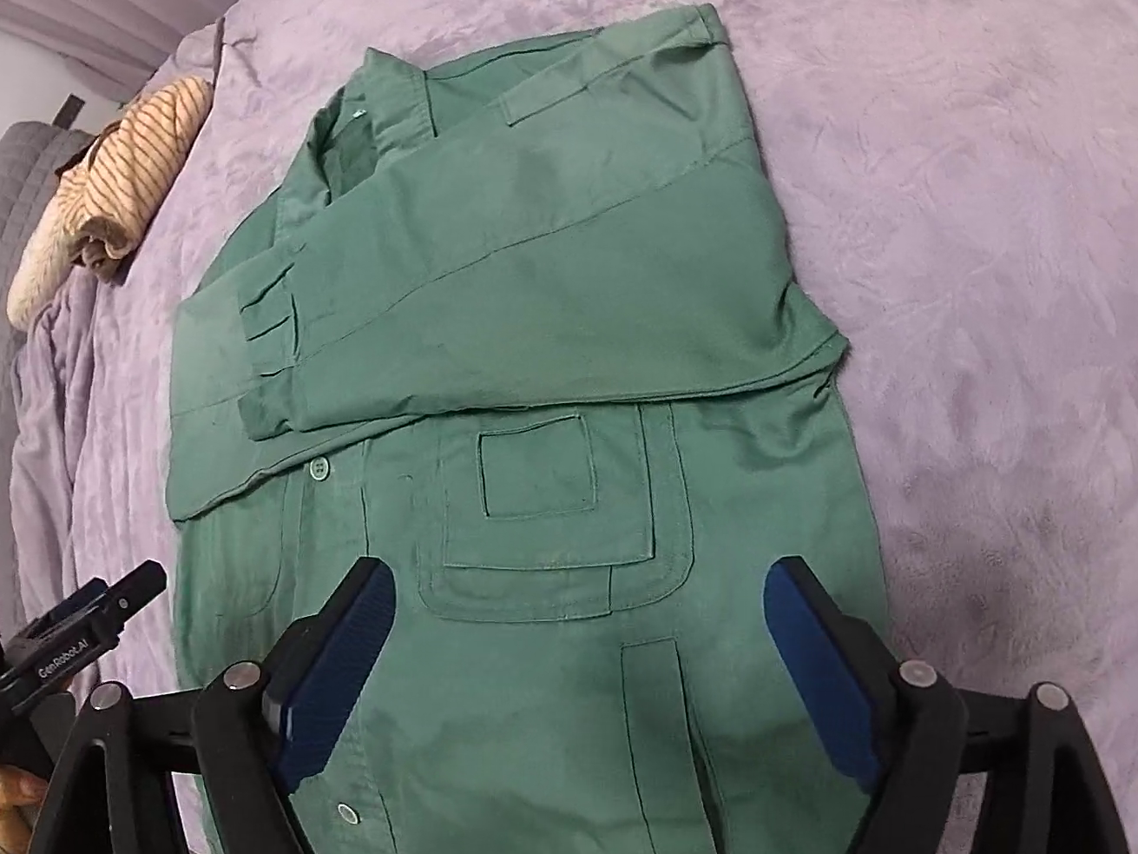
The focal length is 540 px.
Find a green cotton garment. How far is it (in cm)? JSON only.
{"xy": [512, 345], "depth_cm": 24.2}
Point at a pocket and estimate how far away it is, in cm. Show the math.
Position in the image: (565, 506)
Opposite edges: (544, 409), (560, 619)
Span in the image = √((560 − 544)² + (619 − 409)²) = 211 px
Actual span ≈ 9.1 cm
Distance = focal length × actual span ÷ span in the image = 540 × 9.1 ÷ 211 = 23.3 cm
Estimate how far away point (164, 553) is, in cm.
39.7
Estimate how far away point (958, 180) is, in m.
0.167
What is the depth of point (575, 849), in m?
0.165
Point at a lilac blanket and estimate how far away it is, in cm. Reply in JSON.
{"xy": [970, 141], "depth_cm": 16.4}
